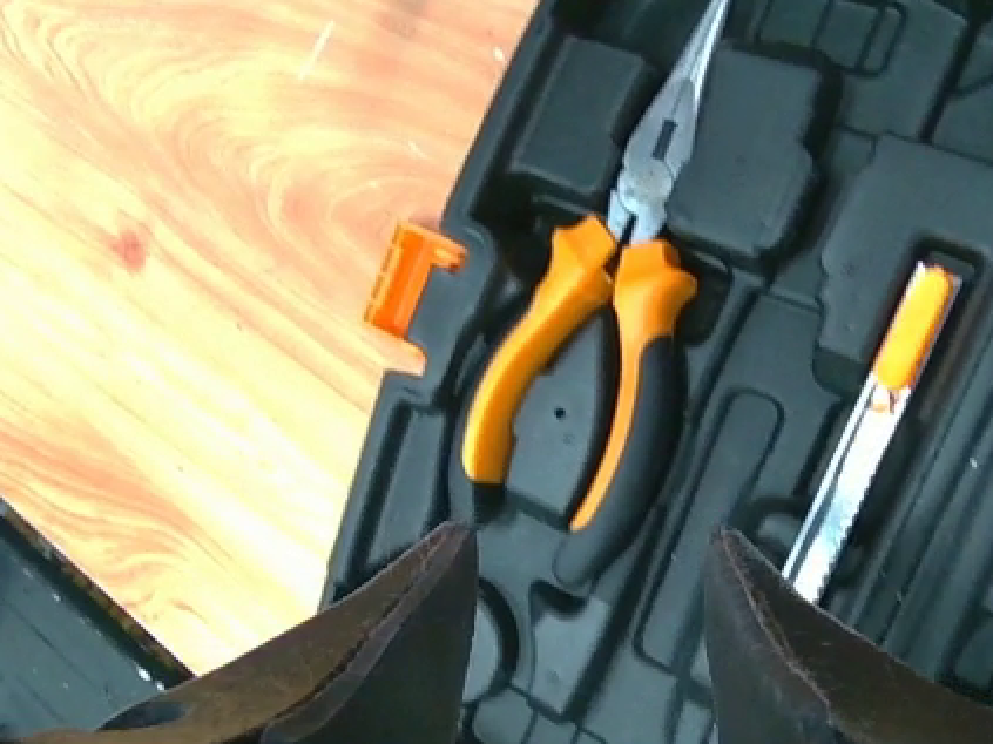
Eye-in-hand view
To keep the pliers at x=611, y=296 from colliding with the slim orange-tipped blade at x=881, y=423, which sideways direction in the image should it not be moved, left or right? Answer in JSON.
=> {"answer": "right"}
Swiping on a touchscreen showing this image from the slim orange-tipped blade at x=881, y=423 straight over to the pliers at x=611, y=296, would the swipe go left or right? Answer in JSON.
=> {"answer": "left"}
